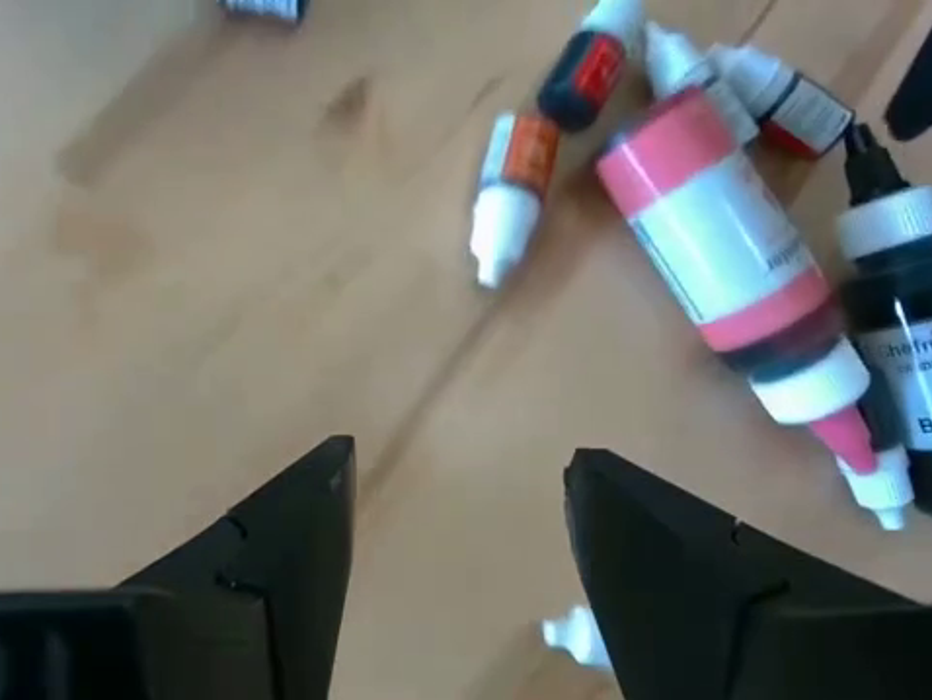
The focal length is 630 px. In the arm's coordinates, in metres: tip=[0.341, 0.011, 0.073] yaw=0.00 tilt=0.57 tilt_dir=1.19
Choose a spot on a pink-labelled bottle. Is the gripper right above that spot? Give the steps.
Pink-labelled bottle: at (716, 233)
Spot straight below the gripper: (391, 469)
Gap right in the image ≈ 0.079 m
Gap up in the image ≈ 0.060 m
Image right, in the arm's axes = (cos(yaw), sin(yaw)) = (cos(0.00), sin(0.00)) = (1.000, 0.000)
Image up, in the arm's axes = (-sin(yaw), cos(yaw)) = (0.000, 1.000)
Move = gap right × image right + gap up × image up = 0.079 × (1.000, 0.000) + 0.060 × (0.000, 1.000) = (0.079, 0.060) m
Target = tip + move = (0.341, 0.011) + (0.079, 0.060) = (0.420, 0.071) m
Distance to move = √(0.079² + 0.060²) = 0.099 m
Lined up (within 0.02 m)? 0.099 ≥ 0.02, so no
